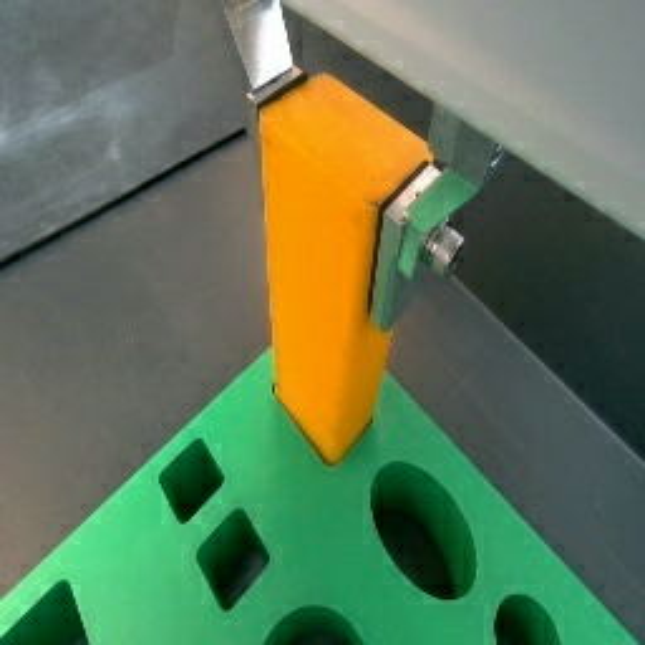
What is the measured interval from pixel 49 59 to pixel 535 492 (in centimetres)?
49.2

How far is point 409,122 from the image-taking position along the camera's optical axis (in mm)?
332

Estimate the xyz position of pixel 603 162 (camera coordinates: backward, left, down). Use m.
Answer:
(-0.062, -0.046, -0.019)

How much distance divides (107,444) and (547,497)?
289mm

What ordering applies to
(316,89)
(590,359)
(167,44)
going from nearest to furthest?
(316,89), (590,359), (167,44)

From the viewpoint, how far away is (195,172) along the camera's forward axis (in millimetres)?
415

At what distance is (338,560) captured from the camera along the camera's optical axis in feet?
0.600

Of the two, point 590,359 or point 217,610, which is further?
point 590,359

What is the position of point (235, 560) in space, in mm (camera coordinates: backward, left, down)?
(-225, 46, 103)

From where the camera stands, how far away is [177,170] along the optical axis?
417mm

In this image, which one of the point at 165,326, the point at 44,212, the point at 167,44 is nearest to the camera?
the point at 165,326

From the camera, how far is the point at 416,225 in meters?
0.100

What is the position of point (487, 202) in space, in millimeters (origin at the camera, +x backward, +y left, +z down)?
(-290, -128, -67)

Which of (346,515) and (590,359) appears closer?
(346,515)

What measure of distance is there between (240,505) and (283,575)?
0.034m

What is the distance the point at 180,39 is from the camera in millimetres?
417

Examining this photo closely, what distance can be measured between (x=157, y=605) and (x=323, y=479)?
0.288 ft

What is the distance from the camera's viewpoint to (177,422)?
10.88 inches

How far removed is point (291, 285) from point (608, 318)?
0.704ft

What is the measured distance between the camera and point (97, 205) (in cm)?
38.4

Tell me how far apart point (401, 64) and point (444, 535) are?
19.2cm

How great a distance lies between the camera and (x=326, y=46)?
38.5 cm

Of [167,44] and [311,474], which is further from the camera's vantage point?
[167,44]
